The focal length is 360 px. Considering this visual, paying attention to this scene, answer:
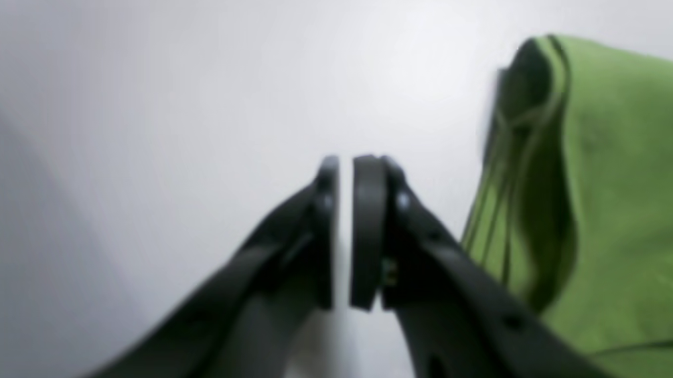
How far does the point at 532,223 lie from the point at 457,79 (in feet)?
0.21

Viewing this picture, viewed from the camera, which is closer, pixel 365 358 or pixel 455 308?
pixel 455 308

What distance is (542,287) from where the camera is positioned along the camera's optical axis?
0.13 m

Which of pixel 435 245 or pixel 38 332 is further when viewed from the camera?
pixel 38 332

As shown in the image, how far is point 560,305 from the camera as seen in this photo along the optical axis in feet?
0.41

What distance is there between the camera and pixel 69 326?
0.15 meters

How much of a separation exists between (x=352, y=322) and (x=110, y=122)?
0.425 ft

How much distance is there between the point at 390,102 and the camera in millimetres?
150

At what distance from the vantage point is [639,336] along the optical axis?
128 millimetres

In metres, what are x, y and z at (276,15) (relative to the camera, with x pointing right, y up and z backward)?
(-0.024, 0.071, -0.154)

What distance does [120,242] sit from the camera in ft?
0.50

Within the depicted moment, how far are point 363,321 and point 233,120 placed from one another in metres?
0.10

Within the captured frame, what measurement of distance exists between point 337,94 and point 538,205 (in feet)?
0.29

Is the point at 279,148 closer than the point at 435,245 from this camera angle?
No

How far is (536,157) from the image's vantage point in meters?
0.13

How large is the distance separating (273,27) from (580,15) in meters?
0.13

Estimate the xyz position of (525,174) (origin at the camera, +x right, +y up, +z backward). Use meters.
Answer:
(0.069, 0.005, -0.130)

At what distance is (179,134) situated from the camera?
0.15m

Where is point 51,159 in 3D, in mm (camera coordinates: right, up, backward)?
(-118, 12, -157)

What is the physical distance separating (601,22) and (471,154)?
7.7 centimetres

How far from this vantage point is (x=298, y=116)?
0.15 meters
